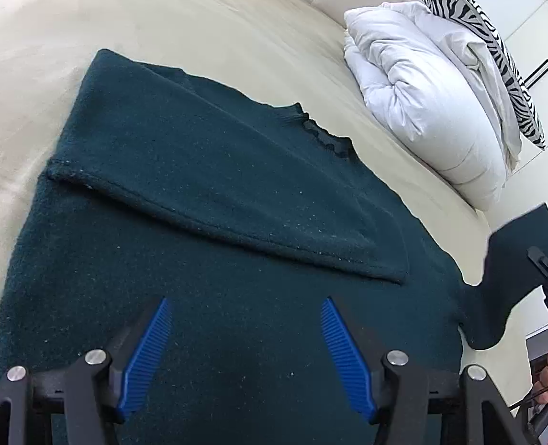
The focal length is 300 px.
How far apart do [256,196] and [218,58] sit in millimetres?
216

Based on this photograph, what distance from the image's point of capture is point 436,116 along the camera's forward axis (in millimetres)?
525

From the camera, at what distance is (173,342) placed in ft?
0.424

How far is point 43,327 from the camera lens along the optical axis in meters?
0.090

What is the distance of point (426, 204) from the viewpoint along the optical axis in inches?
19.83

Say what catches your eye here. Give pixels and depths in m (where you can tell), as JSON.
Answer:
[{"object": "dark green sweater", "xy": [224, 273], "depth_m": 0.168}, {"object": "white duvet", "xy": [421, 92], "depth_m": 0.519}, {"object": "zebra-print pillow", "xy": [483, 34]}, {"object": "cream bed", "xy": [4, 82]}]

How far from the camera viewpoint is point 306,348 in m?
0.178

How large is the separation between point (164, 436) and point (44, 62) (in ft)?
0.900

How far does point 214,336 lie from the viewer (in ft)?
0.475

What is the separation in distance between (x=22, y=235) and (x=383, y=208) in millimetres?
365

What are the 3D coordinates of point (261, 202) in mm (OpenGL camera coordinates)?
(-10, 15, -219)

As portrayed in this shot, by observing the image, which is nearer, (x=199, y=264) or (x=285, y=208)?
(x=199, y=264)

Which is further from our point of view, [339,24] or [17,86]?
[339,24]

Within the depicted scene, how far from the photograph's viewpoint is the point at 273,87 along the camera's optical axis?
0.357 m

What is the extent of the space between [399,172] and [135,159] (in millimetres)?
445

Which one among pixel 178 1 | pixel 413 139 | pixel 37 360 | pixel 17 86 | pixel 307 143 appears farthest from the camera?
pixel 413 139

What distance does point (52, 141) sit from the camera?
138 millimetres

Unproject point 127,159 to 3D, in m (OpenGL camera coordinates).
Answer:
(-0.089, 0.039, -0.160)
